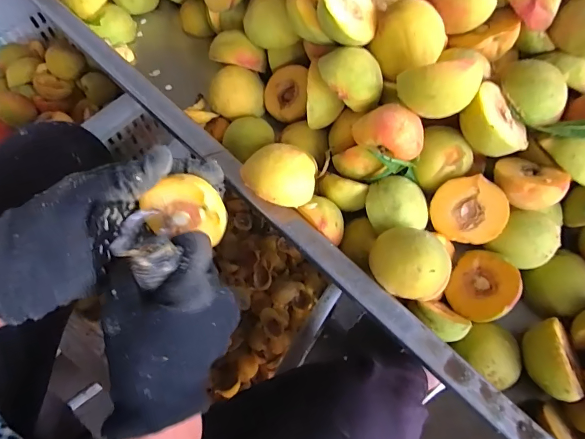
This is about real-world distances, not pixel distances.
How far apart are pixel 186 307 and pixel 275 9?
0.296m

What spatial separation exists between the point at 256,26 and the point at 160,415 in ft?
1.160

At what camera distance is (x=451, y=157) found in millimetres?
337

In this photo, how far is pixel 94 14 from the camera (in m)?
0.454

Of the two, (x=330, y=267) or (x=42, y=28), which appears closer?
(x=330, y=267)

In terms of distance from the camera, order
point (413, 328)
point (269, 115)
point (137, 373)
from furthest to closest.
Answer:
point (269, 115) > point (413, 328) > point (137, 373)

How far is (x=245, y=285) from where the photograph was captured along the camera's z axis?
622 millimetres

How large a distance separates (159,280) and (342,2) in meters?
0.265

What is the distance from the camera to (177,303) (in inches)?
9.49

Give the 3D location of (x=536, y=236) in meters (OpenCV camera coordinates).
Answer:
(0.205, 0.014, 0.326)

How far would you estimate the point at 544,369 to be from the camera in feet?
1.008

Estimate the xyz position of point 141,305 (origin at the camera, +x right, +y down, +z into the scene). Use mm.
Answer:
(-95, 54, 244)

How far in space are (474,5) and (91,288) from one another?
1.292ft

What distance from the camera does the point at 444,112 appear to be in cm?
31.1

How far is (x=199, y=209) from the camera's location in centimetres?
30.2

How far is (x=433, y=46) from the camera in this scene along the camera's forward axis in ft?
1.071

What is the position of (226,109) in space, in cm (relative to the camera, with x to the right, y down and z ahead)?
(-7.1, -11.9, 41.9)

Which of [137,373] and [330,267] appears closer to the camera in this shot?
[137,373]

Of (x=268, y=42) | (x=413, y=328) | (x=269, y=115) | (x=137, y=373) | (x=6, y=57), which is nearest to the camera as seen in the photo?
(x=137, y=373)

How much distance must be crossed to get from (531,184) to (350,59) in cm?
17.8

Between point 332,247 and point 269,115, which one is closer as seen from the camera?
point 332,247

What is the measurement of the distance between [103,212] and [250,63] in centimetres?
23.7

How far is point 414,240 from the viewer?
30.4 centimetres
